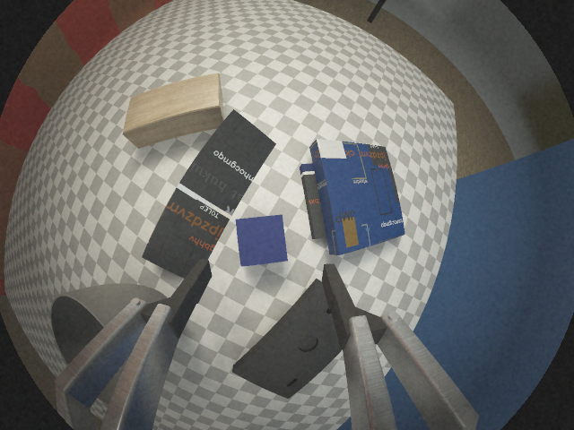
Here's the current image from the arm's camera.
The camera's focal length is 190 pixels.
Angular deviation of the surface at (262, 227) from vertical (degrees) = 90
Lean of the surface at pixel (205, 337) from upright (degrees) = 90
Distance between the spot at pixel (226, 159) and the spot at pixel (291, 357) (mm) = 191
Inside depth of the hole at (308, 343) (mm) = 4
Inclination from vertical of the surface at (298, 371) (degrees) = 90
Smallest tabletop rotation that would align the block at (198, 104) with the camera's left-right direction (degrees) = 11
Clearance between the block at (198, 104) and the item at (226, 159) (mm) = 6
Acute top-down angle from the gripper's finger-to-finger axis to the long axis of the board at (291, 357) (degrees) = 50
